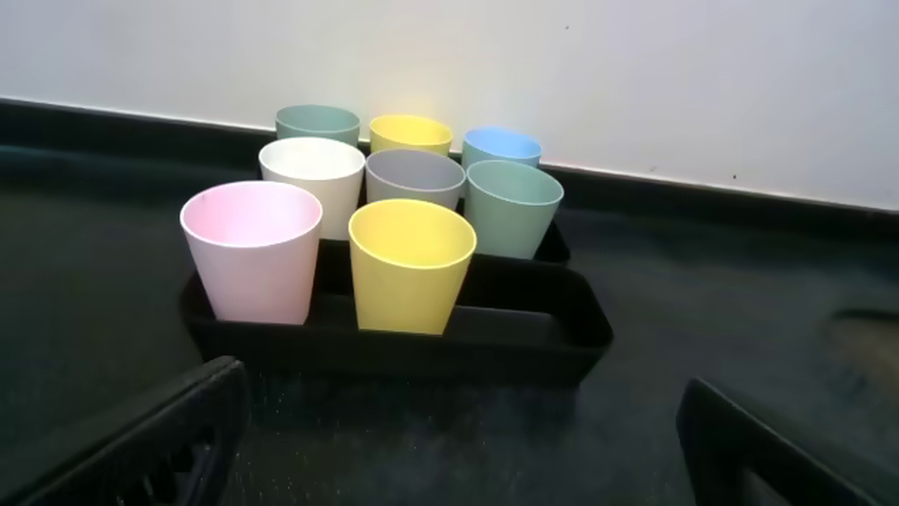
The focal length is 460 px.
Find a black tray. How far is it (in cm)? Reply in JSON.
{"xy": [528, 331], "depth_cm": 33.8}
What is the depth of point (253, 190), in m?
0.283
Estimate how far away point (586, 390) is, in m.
0.303
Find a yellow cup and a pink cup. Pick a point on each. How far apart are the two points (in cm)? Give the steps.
Yellow cup: pixel (413, 239), depth: about 30.2 cm
Pink cup: pixel (250, 219), depth: about 28.7 cm
Gap in the image plane: about 10.3 cm
Depth gap = 30.2 - 28.7 = 1.5 cm
Total distance = sqrt(gap in the image plane^2 + depth gap^2) = sqrt(10.3^2 + 1.5^2) = 10.4 cm
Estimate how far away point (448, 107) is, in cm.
46.9
